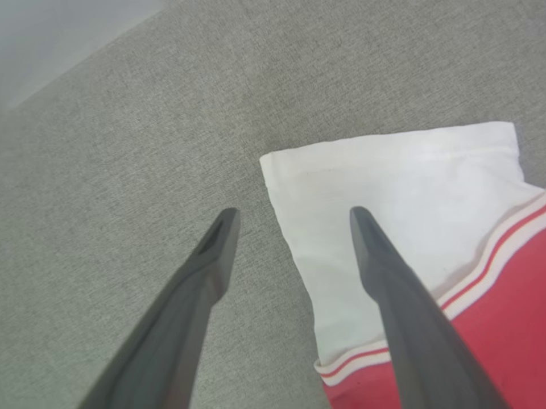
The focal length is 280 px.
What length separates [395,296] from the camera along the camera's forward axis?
68 millimetres

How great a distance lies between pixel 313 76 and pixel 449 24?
3.50 inches

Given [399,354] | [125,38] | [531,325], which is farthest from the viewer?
[125,38]

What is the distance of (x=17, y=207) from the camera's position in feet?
0.659

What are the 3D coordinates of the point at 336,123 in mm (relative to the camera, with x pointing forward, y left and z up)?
(161, -38, 49)

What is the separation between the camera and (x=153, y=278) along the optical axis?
181 mm

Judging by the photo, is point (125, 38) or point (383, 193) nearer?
point (383, 193)

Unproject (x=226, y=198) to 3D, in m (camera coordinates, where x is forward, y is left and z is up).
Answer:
(0.173, 0.028, 0.004)

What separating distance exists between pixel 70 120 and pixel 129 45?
0.064m

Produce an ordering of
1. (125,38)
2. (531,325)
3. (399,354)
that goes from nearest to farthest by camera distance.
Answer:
(399,354) < (531,325) < (125,38)

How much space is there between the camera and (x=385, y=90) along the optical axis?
0.156 metres

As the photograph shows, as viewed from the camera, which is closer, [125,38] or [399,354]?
[399,354]

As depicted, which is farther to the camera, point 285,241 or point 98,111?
point 98,111

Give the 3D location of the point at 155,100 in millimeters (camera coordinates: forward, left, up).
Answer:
(183, 74, 66)

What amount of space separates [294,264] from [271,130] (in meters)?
0.082

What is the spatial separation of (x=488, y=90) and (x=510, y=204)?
6.9 centimetres

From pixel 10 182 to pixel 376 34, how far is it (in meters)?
0.262

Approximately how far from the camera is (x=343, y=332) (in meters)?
0.162

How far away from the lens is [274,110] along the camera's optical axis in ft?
0.551

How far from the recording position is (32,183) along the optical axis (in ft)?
0.654

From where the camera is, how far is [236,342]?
0.173 meters

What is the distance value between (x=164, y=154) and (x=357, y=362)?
0.566 ft

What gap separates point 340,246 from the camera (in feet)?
0.521
